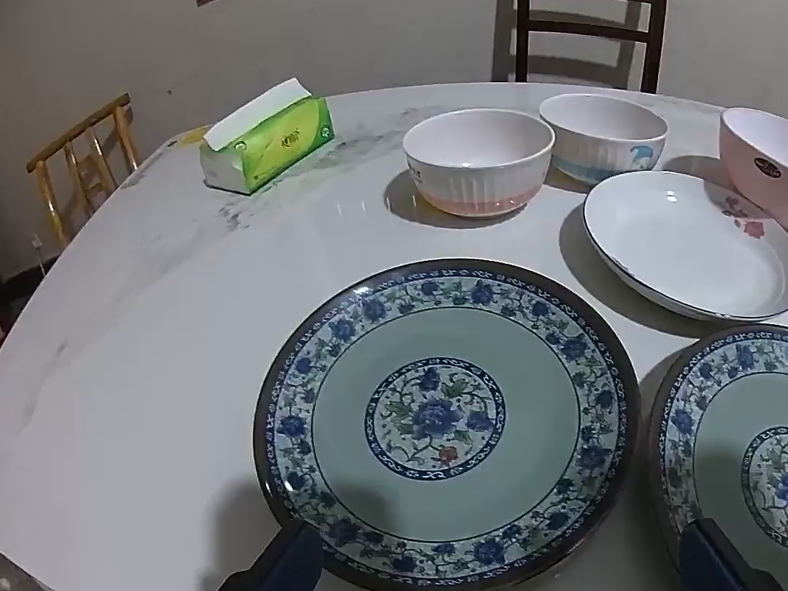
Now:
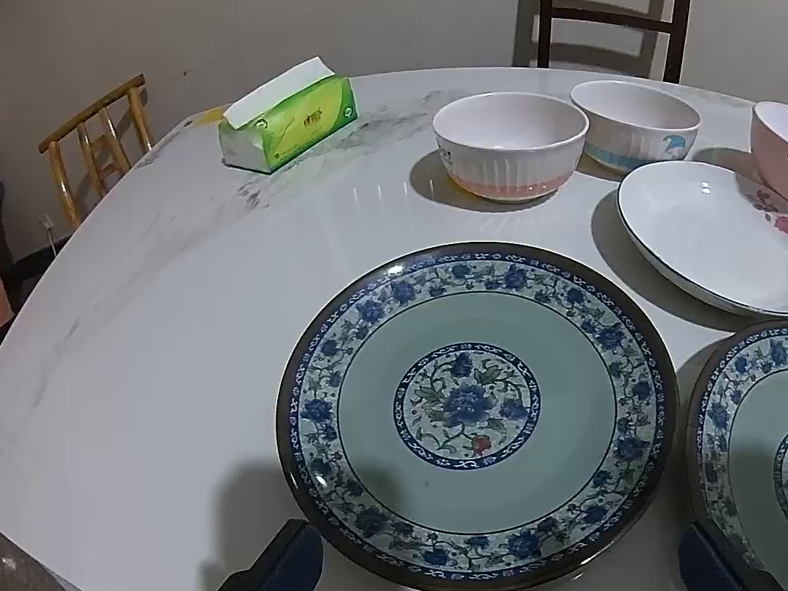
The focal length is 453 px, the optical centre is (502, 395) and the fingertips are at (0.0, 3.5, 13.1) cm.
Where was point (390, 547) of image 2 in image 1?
[361, 555]
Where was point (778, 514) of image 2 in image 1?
[746, 517]
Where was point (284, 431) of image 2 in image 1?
[260, 446]
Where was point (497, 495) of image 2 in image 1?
[463, 503]
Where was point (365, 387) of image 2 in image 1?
[338, 402]
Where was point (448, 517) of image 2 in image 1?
[416, 526]
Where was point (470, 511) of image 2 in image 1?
[438, 519]
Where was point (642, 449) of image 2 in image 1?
[604, 456]
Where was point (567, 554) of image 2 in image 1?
[531, 560]
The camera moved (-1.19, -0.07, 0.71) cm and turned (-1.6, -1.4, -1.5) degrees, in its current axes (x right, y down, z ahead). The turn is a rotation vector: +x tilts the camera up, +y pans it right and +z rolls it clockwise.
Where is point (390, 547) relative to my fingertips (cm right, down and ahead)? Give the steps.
In image 1: (361, 555)
Lens distortion: too large to triangulate
Estimated depth ≈ 17.9 cm
Right of the camera ≈ -4.7 cm
Down from the camera ≈ 6.4 cm
From the fingertips = (right, down, depth) - fingertips = (-4.7, 6.4, 17.9) - (0.0, 3.5, 13.1) = (-4.7, 2.9, 4.8) cm
Between the fingers? no
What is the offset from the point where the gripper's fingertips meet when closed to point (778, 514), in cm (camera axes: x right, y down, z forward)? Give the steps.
In image 1: (746, 517)
Lens distortion: too large to triangulate
Estimated depth ≈ 19.0 cm
Right of the camera ≈ 13.8 cm
Down from the camera ≈ 6.0 cm
From the fingertips = (right, down, depth) - fingertips = (13.8, 6.0, 19.0) - (0.0, 3.5, 13.1) = (13.8, 2.5, 5.9) cm
Between the fingers? no
